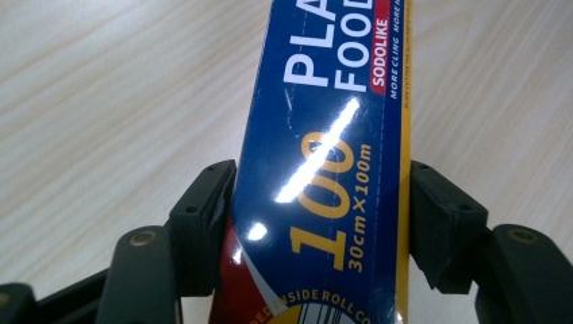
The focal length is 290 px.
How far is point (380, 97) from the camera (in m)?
0.09
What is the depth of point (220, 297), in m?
0.08
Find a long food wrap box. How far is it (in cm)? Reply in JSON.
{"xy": [312, 267], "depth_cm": 7.6}
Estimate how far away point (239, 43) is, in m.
0.15
